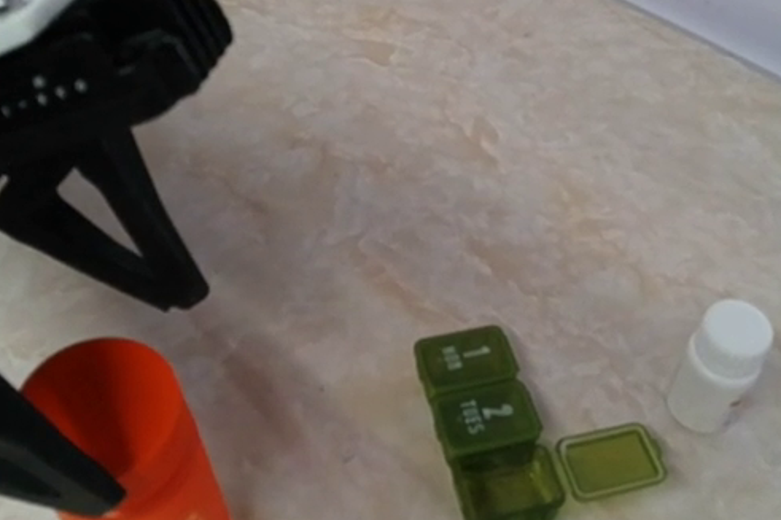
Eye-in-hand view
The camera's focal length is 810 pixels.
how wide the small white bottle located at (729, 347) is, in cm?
3.1 cm
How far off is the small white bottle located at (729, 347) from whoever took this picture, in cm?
30.5 cm
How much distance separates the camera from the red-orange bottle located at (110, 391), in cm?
23.0 cm
